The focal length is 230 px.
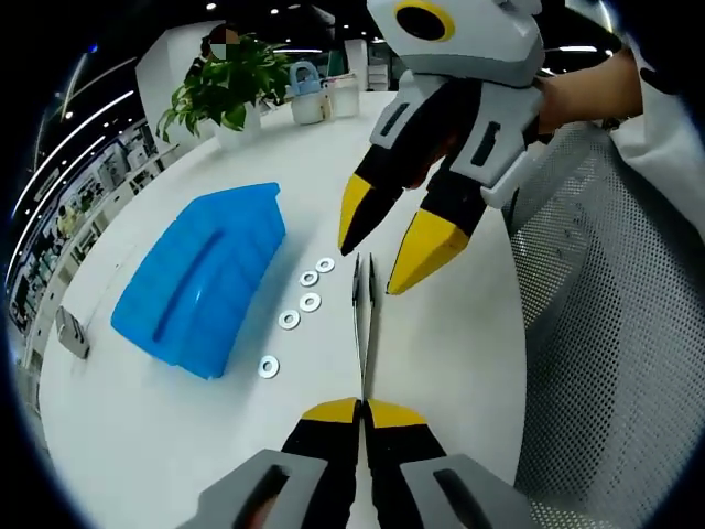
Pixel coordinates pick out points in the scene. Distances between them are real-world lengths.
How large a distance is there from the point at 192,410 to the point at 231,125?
580 mm

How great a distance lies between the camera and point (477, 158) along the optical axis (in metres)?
0.081

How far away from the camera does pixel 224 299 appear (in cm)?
13.4

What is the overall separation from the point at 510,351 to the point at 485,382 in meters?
0.031

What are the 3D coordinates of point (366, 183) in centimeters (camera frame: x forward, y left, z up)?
(11.4, -0.1, 5.3)

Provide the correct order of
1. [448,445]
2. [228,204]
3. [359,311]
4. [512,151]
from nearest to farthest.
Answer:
1. [512,151]
2. [448,445]
3. [359,311]
4. [228,204]

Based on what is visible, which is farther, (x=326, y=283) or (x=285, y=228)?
(x=285, y=228)

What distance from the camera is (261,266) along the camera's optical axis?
178mm

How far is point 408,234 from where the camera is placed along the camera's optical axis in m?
0.104

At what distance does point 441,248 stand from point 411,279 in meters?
0.021

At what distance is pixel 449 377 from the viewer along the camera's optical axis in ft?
0.416

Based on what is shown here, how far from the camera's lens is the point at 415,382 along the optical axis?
0.127 meters

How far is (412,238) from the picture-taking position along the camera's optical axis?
10.3 centimetres

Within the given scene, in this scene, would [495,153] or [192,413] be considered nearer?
[495,153]

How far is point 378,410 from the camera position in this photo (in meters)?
0.094

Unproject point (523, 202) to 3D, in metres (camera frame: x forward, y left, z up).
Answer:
(0.204, -0.178, 0.091)

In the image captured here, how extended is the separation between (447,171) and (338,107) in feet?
1.887

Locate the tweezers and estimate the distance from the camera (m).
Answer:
(370, 301), 0.160 m
